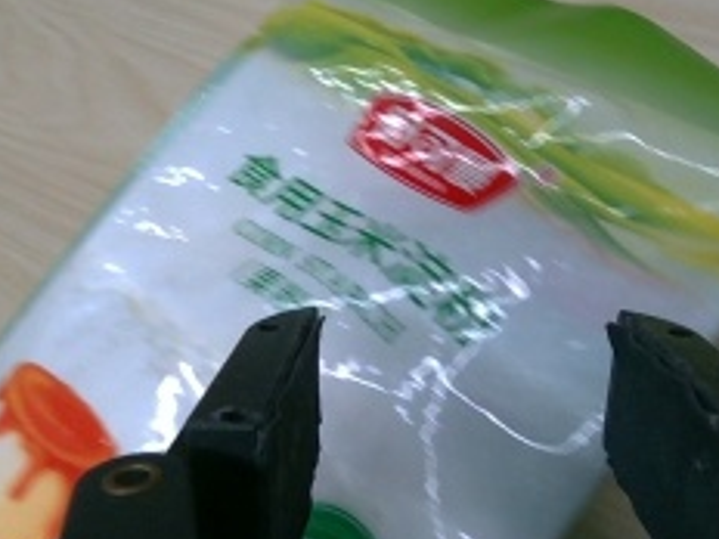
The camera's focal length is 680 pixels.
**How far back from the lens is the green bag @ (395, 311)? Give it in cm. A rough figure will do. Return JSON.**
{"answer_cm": 13}

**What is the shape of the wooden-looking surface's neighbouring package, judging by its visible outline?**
The package appears to be roughly rectangular.

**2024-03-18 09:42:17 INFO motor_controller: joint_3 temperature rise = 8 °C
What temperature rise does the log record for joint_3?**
8 °C

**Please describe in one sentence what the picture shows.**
The picture shows two dark gripper fingers positioned over a shiny plastic package with green Chinese lettering and a red emblem, lying on a light wood-grained surface.

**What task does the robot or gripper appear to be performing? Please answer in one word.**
Grasping

